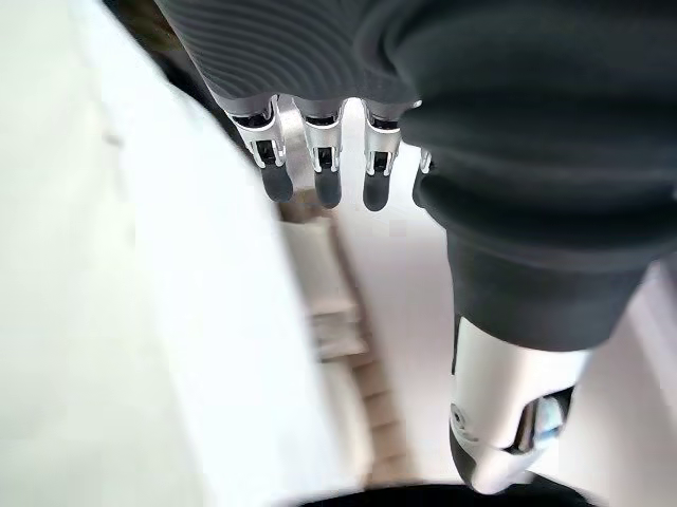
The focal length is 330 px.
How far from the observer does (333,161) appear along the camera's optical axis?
0.194m

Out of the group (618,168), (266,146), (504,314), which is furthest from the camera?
(266,146)

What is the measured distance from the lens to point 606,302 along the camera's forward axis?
7.0 cm

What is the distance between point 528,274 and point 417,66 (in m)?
0.046

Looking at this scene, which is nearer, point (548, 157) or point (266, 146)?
point (548, 157)

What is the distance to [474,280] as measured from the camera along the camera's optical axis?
0.078 meters

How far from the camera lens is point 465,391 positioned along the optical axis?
0.096 m

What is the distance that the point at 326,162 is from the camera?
193 mm

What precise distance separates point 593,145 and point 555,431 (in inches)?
2.99

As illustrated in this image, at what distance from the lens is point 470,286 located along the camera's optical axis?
0.264 feet

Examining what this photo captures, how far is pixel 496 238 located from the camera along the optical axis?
6.4cm

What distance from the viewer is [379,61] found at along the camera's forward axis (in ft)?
0.216

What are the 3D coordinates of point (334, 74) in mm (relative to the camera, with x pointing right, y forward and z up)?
(-3, 77, 46)

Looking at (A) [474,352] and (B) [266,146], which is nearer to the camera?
(A) [474,352]

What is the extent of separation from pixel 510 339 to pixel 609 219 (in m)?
0.034

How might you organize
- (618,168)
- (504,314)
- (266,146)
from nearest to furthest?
(618,168) → (504,314) → (266,146)

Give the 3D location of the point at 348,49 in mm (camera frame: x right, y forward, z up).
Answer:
(1, 70, 47)

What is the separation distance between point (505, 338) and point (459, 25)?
0.065 meters

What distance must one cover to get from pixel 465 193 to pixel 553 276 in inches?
0.97

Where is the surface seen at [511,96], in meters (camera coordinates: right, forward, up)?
(0.026, 0.052, 0.028)

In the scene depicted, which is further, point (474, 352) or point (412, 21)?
point (474, 352)

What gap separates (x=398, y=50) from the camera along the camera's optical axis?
0.060m
